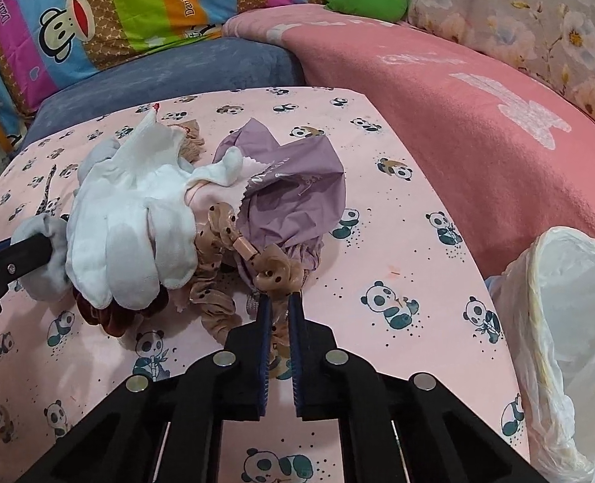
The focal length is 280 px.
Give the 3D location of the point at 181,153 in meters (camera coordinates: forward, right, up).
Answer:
(0.228, -0.102, 0.079)

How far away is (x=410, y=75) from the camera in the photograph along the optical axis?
354 millimetres

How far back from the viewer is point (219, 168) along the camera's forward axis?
0.509 feet

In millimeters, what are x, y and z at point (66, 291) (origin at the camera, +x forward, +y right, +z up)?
(145, -160, -36)

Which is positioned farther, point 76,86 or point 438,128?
point 76,86

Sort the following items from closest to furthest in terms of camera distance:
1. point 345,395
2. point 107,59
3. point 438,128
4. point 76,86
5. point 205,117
point 345,395, point 205,117, point 438,128, point 76,86, point 107,59

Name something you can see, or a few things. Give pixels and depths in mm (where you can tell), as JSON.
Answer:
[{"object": "purple bag", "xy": [298, 195], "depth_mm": 157}, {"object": "pink blanket", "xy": [484, 136], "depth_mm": 291}, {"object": "tan dotted scrunchie", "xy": [275, 272], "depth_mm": 124}, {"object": "white bag", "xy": [574, 340]}]

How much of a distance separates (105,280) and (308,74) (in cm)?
63.7

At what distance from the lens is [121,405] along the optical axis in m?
0.053

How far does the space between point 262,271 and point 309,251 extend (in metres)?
0.035

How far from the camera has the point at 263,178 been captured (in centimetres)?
14.9

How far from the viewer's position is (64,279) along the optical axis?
0.137 metres

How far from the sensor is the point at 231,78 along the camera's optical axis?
21.76 inches

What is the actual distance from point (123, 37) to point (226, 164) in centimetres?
85.9

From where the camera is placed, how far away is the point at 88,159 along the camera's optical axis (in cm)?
19.4

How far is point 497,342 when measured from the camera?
14.1 cm

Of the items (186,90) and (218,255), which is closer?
(218,255)

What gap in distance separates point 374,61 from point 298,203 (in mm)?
396
